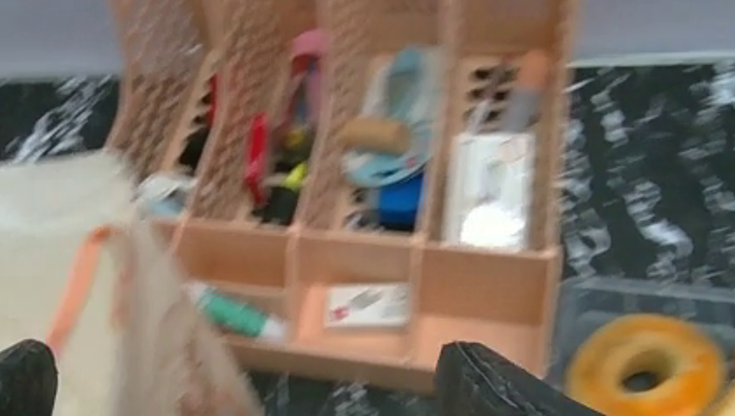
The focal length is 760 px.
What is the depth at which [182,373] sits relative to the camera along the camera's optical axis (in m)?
0.339

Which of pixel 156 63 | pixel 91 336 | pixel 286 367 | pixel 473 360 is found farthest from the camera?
pixel 156 63

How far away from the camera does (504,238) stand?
53.1 cm

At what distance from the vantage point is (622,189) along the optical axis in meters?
0.602

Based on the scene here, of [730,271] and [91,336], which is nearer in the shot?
[91,336]

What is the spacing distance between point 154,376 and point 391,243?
212 millimetres

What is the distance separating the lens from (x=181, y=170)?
2.048 feet

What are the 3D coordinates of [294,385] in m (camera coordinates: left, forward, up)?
(0.052, 0.523, -0.125)

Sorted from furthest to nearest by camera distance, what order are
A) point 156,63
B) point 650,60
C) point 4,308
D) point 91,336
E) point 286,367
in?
1. point 650,60
2. point 156,63
3. point 286,367
4. point 4,308
5. point 91,336

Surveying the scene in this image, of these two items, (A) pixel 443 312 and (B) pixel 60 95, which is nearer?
(A) pixel 443 312

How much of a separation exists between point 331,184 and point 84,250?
0.972ft

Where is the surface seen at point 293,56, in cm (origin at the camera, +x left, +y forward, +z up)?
(6.5, 65.2, 12.7)

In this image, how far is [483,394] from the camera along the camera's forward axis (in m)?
0.116

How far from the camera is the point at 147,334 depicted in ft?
0.997

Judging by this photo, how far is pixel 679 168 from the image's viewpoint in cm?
60.9

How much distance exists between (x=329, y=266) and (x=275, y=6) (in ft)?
0.810

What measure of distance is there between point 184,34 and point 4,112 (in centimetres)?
21.5

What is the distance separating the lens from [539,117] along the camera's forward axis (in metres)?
0.607

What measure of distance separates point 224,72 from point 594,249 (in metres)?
0.301

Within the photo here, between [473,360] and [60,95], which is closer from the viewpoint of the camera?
[473,360]

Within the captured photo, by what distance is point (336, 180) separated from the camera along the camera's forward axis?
0.598 m

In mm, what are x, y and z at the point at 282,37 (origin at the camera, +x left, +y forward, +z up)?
(75, 661, 146)

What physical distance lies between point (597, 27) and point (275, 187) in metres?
0.304
